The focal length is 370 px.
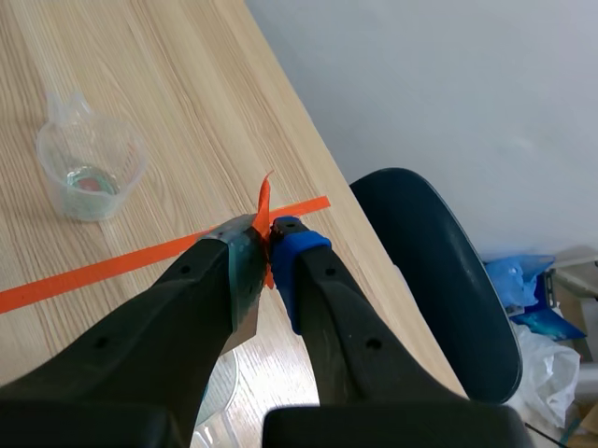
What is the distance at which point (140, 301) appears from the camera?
0.245 feet

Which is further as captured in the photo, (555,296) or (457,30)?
(555,296)

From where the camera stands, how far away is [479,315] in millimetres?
602

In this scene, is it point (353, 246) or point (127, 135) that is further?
point (353, 246)

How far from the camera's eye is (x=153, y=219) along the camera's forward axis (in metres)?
0.436

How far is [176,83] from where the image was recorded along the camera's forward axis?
21.15 inches

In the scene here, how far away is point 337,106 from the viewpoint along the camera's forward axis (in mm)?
1079

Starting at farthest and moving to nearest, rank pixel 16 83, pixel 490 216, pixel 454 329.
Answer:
pixel 490 216, pixel 454 329, pixel 16 83

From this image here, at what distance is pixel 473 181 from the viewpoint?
129.6cm

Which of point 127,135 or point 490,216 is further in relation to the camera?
point 490,216

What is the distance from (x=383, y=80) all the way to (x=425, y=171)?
0.413 meters

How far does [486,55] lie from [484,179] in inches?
19.78

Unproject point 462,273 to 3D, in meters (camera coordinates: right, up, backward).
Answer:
(0.265, -0.086, -0.611)

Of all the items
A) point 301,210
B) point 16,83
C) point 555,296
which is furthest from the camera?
point 555,296

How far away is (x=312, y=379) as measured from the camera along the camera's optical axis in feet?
1.504

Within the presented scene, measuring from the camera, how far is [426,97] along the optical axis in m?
1.016

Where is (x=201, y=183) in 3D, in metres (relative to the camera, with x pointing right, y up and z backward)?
(-0.139, 0.052, -0.491)

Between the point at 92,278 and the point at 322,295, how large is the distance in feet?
1.219

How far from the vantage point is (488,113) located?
3.404ft

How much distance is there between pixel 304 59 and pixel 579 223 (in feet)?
4.206

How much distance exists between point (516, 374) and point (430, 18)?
0.763 meters

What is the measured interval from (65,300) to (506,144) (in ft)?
3.942

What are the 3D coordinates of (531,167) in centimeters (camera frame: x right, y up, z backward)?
(75.4, 18.1, -120.5)
